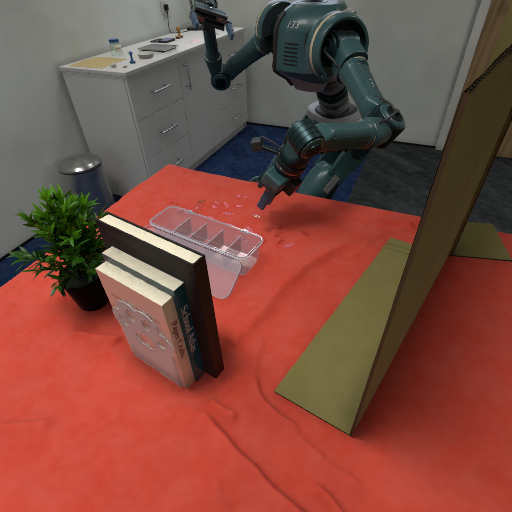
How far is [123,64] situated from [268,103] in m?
1.580

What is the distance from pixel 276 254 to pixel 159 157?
176.8 cm

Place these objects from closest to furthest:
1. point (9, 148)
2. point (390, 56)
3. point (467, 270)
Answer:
point (467, 270)
point (9, 148)
point (390, 56)

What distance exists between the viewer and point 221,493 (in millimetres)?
447

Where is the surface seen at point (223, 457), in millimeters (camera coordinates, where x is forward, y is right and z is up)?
(476, -44, -272)

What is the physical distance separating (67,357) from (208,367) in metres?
0.258

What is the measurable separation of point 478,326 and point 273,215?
51.6 cm

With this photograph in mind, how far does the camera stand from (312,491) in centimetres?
44.8

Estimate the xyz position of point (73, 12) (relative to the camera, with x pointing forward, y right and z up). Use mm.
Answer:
(2038, -1053, 1406)

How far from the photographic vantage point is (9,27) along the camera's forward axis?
5.757 feet

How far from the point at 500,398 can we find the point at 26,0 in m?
2.501

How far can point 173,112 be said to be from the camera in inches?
91.74

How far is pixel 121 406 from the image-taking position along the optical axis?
1.787 ft

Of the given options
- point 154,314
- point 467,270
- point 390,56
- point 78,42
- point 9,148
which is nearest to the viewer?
point 154,314

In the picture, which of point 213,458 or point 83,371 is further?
point 83,371

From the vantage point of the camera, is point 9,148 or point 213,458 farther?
point 9,148

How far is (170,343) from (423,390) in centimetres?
39.4

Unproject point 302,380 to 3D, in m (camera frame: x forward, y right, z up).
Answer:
(0.564, 0.074, -0.199)

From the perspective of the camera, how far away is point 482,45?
7.898ft

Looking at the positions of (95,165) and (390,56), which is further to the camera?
(390,56)

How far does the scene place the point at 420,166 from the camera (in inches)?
106.33

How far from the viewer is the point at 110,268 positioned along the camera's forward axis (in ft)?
1.606

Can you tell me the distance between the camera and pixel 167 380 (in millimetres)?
576
